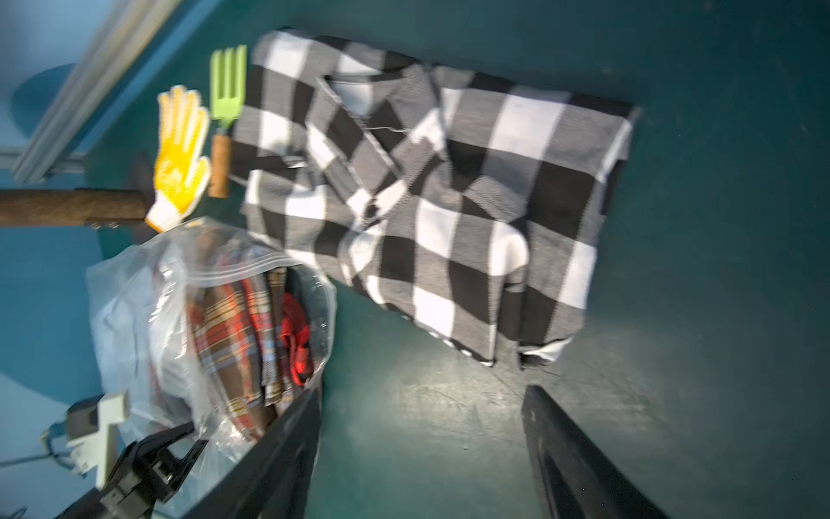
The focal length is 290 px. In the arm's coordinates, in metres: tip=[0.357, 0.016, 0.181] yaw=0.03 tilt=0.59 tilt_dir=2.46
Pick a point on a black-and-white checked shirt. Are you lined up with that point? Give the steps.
Black-and-white checked shirt: pixel (449, 202)
Spot straight below the gripper: (493, 311)
Gap right in the image ≈ -0.035 m
Gap up in the image ≈ 0.071 m
Image right, in the arm's axes = (cos(yaw), sin(yaw)) = (cos(0.03), sin(0.03)) = (1.000, 0.030)
Image up, in the arm's axes = (-sin(yaw), cos(yaw)) = (-0.030, 1.000)
Move = gap right * image right + gap up * image up = -0.035 * (1.000, 0.030) + 0.071 * (-0.030, 1.000) = (-0.037, 0.070) m
Target = tip + move = (0.357, 0.016) + (-0.037, 0.070) = (0.320, 0.086) m
Distance to move = sqrt((-0.037)^2 + 0.070^2) = 0.079 m
Lined up (within 0.02 m)? 0.079 >= 0.02, so no
